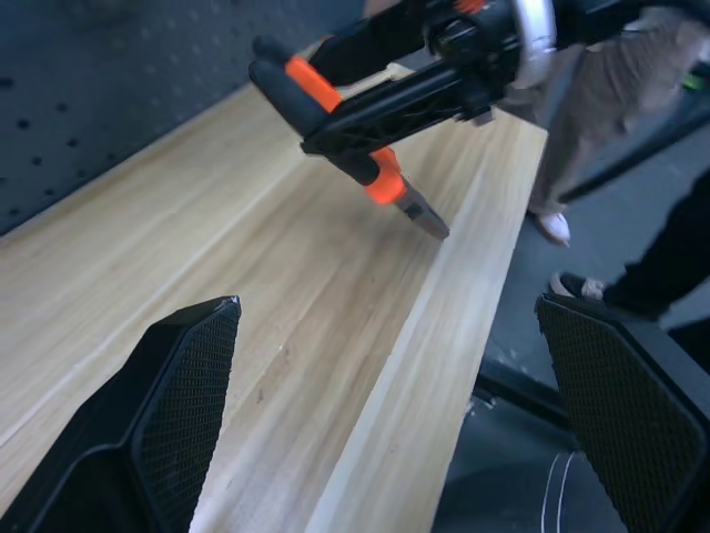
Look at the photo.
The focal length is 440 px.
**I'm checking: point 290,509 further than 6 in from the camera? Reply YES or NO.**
YES

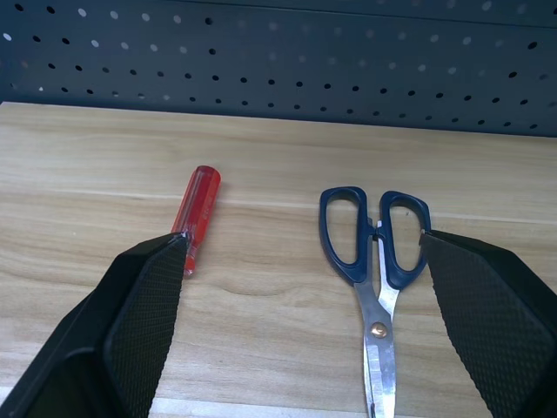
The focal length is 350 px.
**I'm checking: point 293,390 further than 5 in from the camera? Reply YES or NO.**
YES

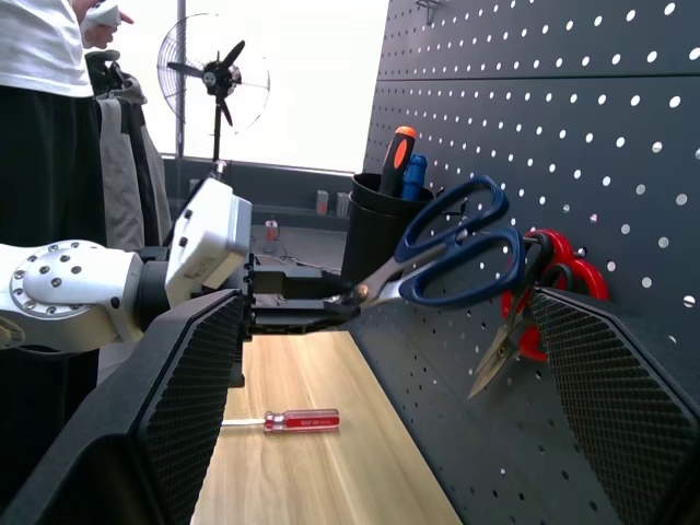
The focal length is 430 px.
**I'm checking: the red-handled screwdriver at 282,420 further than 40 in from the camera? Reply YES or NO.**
NO

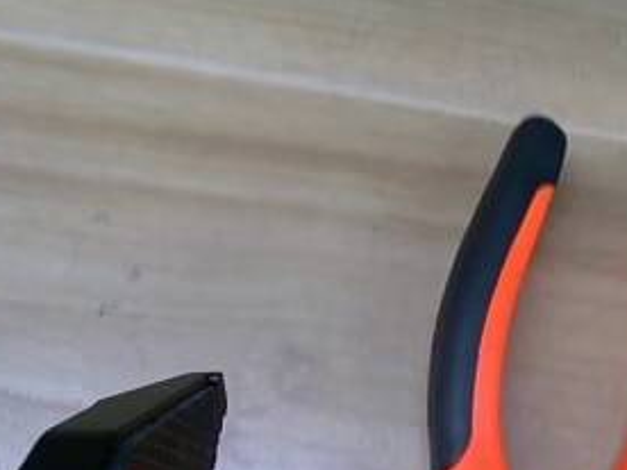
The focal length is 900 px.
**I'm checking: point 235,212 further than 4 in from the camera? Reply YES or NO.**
YES

